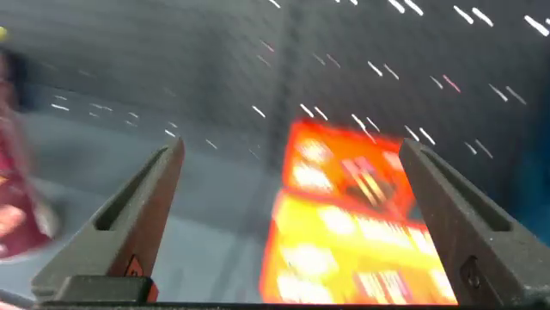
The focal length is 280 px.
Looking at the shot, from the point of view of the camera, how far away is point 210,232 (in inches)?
13.42

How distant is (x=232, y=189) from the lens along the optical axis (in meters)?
0.415

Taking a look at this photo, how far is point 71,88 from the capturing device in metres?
0.481

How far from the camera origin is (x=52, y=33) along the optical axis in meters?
0.439

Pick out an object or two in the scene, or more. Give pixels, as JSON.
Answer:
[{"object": "orange boxes", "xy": [352, 215]}]

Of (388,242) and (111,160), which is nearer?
(388,242)

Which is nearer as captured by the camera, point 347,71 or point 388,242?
point 388,242

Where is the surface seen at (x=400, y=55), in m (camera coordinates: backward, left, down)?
(-0.348, -0.160, -0.124)

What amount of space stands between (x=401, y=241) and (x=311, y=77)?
0.795ft

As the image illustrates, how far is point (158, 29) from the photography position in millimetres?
397

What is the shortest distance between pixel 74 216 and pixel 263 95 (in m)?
0.284

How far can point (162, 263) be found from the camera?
29.5 centimetres

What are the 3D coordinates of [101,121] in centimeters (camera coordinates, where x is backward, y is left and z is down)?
(-50.1, 30.4, -5.9)

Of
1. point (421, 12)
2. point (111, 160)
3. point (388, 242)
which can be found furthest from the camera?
point (111, 160)

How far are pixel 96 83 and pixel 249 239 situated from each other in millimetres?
367

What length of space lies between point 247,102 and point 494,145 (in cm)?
34.6

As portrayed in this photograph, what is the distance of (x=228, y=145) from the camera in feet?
1.531

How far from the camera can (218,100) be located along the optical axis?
43.1cm
